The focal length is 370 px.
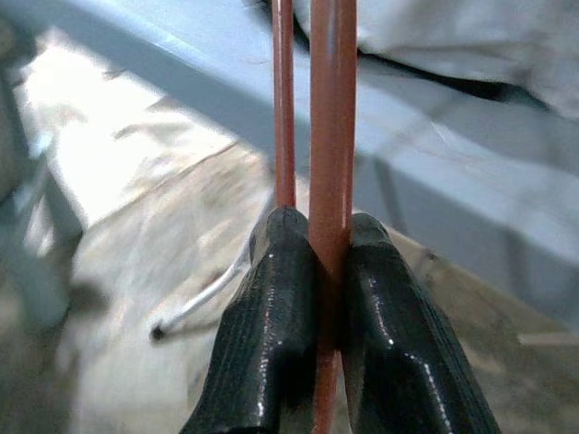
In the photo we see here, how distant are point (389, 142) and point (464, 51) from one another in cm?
14.1

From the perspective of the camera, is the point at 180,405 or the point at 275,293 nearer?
the point at 275,293

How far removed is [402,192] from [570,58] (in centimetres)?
23.4

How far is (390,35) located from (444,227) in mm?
154

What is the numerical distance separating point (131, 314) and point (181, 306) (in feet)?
0.367

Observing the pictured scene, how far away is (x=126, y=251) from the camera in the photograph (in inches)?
37.61

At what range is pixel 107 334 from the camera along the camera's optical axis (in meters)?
0.824

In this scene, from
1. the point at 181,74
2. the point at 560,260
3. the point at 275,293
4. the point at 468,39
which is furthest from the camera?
the point at 468,39

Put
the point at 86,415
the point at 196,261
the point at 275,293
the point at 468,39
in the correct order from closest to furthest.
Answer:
the point at 275,293 → the point at 468,39 → the point at 86,415 → the point at 196,261

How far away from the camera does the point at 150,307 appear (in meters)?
0.873

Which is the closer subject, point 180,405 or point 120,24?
point 120,24

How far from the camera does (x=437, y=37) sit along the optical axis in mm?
281

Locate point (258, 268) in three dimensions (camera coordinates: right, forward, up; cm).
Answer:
(-0.6, 6.8, -0.9)

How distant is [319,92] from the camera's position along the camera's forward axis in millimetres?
71

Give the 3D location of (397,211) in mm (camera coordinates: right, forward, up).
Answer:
(60, 210, 3)

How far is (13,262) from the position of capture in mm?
733

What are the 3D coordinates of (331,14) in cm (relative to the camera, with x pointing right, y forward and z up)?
(0.8, 6.8, 3.7)

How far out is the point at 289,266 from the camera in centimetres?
6.7

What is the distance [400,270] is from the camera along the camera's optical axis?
0.066m

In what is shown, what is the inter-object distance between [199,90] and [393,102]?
12.5 centimetres

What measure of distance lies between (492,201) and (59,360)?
89.6 centimetres

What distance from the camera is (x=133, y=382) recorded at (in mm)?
783
